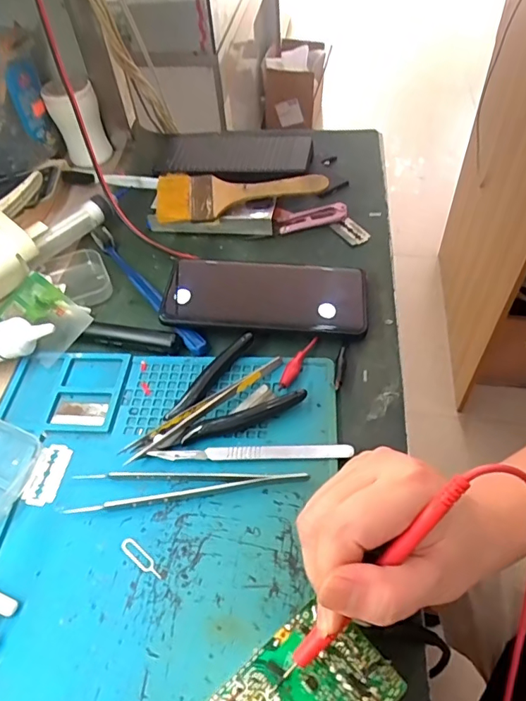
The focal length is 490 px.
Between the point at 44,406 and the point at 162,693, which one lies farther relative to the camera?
the point at 44,406

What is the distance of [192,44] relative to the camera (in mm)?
1075

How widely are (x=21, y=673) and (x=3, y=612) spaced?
33mm

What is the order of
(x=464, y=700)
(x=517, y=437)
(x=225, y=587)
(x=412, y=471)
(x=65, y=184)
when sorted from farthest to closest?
1. (x=517, y=437)
2. (x=464, y=700)
3. (x=65, y=184)
4. (x=225, y=587)
5. (x=412, y=471)

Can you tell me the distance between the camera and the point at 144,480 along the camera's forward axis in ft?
1.04

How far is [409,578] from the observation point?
0.21 metres

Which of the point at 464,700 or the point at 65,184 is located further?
the point at 464,700

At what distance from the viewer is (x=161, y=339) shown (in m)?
0.38

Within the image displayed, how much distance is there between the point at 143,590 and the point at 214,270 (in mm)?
244

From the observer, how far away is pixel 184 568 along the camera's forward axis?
0.28 metres

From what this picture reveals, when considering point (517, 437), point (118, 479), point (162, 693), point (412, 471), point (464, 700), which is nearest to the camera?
point (412, 471)

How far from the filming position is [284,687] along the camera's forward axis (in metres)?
0.23

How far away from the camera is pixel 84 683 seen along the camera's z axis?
0.25 m

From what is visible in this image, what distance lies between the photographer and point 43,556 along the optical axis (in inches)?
11.64

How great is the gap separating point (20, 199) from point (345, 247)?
0.31 metres

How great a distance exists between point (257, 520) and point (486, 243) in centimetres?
101.4

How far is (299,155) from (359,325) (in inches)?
10.24

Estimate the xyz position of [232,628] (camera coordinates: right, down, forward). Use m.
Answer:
(-0.017, 0.151, 0.264)

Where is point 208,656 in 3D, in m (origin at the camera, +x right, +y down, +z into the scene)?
(-0.029, 0.162, 0.257)

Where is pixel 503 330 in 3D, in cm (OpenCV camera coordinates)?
(52.8, -4.5, 106.4)

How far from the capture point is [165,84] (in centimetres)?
111.6

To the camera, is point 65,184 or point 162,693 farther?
point 65,184

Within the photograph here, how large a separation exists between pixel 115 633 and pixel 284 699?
0.330 feet
